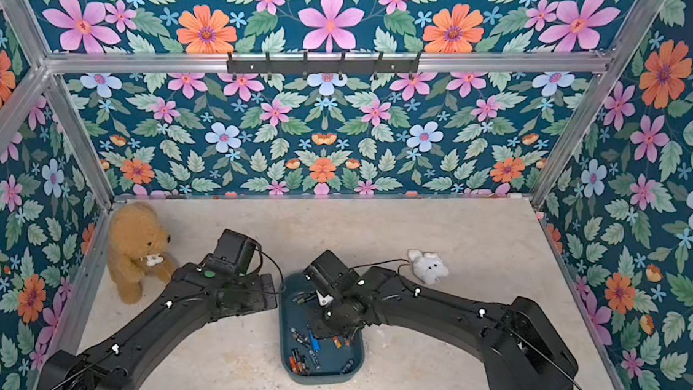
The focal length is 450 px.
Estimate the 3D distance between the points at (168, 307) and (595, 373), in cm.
85.7
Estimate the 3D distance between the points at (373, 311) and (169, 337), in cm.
30.3
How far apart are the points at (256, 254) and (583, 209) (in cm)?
83.0
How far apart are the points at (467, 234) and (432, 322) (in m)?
0.64
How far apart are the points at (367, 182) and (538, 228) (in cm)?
46.2
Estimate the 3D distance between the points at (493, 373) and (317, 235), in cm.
68.9
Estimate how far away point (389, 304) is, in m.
0.63
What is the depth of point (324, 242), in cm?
113.8
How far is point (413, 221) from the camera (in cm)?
119.4
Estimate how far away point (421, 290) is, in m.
0.61
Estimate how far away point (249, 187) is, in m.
1.25
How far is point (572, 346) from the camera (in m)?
0.96
